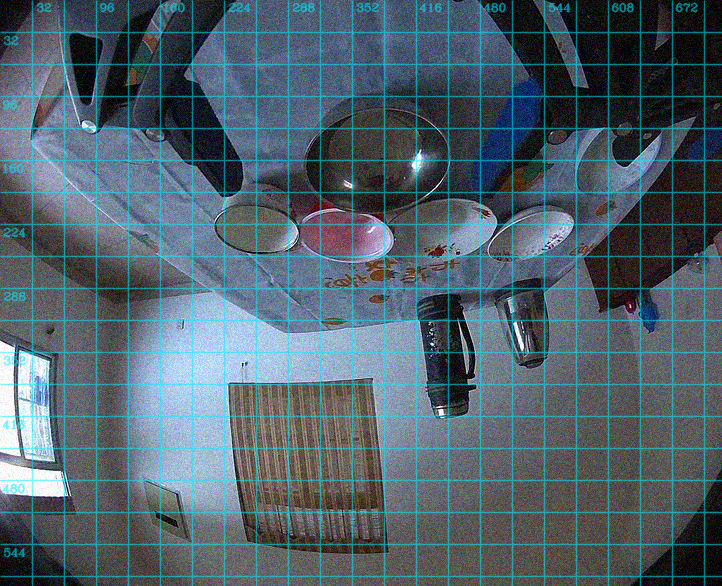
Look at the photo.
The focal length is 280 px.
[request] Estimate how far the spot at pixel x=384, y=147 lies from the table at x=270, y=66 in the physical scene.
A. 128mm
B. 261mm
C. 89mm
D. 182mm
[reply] A
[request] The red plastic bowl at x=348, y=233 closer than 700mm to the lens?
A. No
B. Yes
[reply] B
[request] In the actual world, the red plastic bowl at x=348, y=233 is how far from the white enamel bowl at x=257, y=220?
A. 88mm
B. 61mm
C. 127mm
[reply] C
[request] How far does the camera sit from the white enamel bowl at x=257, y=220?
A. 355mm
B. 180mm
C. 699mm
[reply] A
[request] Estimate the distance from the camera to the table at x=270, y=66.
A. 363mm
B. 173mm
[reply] B
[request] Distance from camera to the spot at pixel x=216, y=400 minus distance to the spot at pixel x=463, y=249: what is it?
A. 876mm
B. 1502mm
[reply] B
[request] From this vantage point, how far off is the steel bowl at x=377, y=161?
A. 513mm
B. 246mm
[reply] B
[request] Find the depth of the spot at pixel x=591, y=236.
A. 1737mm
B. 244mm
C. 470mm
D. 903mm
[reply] C
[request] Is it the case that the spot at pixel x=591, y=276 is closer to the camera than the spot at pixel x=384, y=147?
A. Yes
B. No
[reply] B
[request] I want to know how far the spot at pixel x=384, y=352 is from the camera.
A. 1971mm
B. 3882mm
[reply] A
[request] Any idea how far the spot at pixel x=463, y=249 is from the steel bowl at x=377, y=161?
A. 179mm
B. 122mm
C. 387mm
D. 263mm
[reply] D
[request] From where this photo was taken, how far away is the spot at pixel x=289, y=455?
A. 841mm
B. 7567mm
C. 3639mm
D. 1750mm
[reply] D
